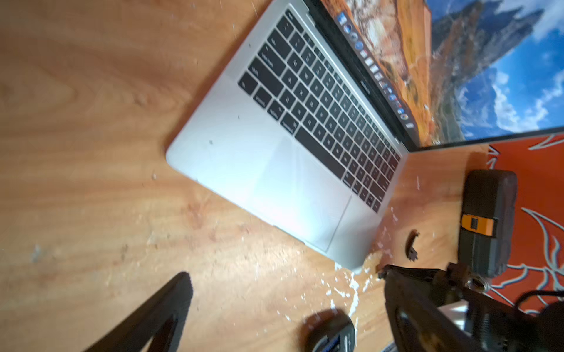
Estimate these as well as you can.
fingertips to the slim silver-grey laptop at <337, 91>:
228 millimetres
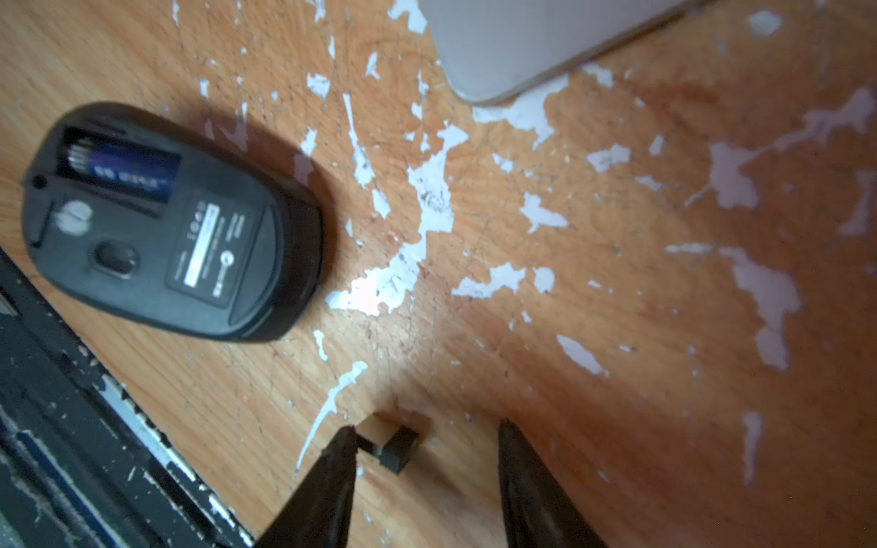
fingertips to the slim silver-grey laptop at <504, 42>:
109 millimetres
